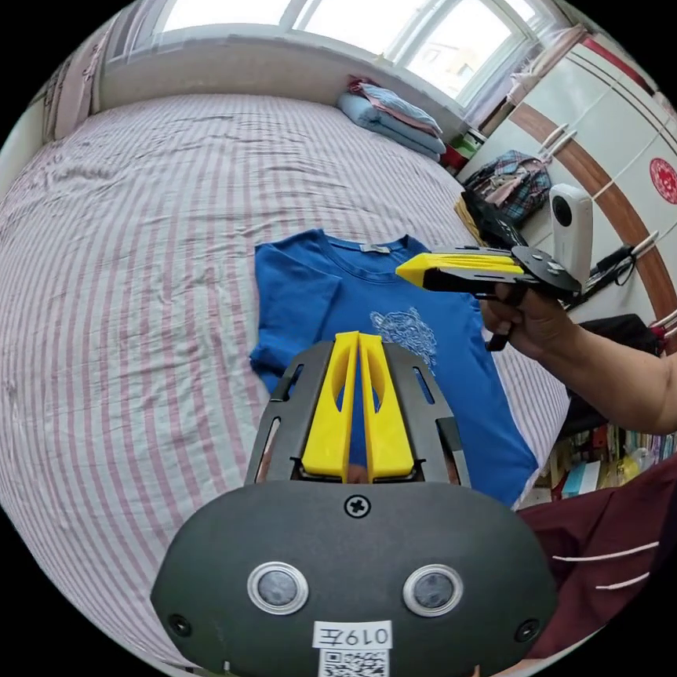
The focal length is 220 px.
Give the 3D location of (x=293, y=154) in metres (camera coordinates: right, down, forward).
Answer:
(-0.176, -0.683, 0.639)

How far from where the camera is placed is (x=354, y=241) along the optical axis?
1.837 ft

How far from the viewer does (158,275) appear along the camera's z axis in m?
0.350

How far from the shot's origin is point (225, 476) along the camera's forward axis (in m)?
0.280

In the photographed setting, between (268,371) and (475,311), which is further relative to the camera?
(475,311)

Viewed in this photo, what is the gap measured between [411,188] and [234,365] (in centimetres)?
103.4

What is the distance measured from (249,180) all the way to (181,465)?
714 millimetres

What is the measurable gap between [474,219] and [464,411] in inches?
36.56

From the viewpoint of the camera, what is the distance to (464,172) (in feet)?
5.856

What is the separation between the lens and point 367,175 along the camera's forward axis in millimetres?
757

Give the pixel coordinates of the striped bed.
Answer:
[143, 268]

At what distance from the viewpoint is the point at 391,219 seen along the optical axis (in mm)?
674

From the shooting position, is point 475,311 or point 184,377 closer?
point 184,377

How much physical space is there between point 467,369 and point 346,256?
43.2 centimetres

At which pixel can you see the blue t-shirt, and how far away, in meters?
[378,322], 0.472 meters

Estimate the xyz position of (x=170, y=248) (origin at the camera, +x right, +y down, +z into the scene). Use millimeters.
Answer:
(-370, -194, 376)

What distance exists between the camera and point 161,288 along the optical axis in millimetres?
347

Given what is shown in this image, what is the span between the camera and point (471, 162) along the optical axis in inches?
65.79

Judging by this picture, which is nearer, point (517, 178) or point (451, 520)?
point (451, 520)
